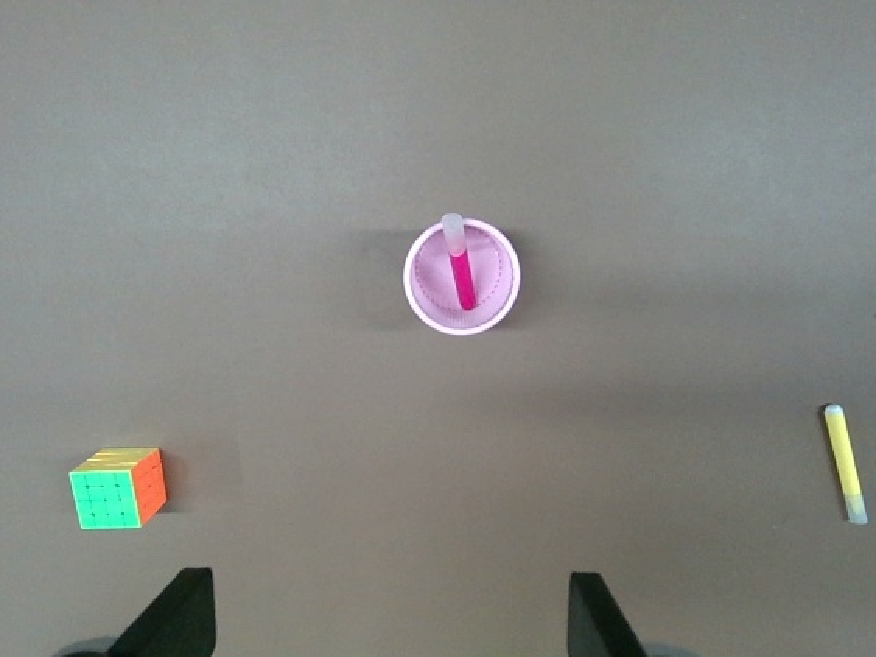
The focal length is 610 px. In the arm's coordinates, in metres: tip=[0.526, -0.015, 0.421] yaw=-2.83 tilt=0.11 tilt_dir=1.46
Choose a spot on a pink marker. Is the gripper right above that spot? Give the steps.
Pink marker: at (453, 232)
Going straight down, the gripper lands at: (438, 363)
Offset right in the picture ≈ 0.017 m
Offset up in the picture ≈ 0.115 m
Picture right, in the arm's axes = (cos(yaw), sin(yaw)) = (cos(-2.83), sin(-2.83)) = (-0.952, -0.307)
Picture up, in the arm's axes = (-sin(yaw), cos(yaw)) = (0.307, -0.952)
Move = offset right · picture right + offset up · picture up = 0.017 · (-0.952, -0.307) + 0.115 · (0.307, -0.952) = (0.019, -0.115) m
Target = tip + move = (0.526, -0.015) + (0.019, -0.115) = (0.545, -0.130) m
Length of the move = √(0.019² + (-0.115)²) = 0.117 m
Lined up (within 0.02 m)? 0.117 ≥ 0.02, so no
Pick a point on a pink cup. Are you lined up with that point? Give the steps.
Pink cup: at (430, 284)
Going straight down, the gripper lands at: (438, 363)
Offset right in the picture ≈ -0.005 m
Offset up in the picture ≈ 0.076 m
Picture right, in the arm's axes = (cos(yaw), sin(yaw)) = (cos(-2.83), sin(-2.83)) = (-0.952, -0.307)
Picture up, in the arm's axes = (-sin(yaw), cos(yaw)) = (0.307, -0.952)
Move = offset right · picture right + offset up · picture up = -0.005 · (-0.952, -0.307) + 0.076 · (0.307, -0.952) = (0.028, -0.071) m
Target = tip + move = (0.526, -0.015) + (0.028, -0.071) = (0.554, -0.086) m
Length of the move = √(0.028² + (-0.071)²) = 0.076 m
Lined up (within 0.02 m)? 0.076 ≥ 0.02, so no
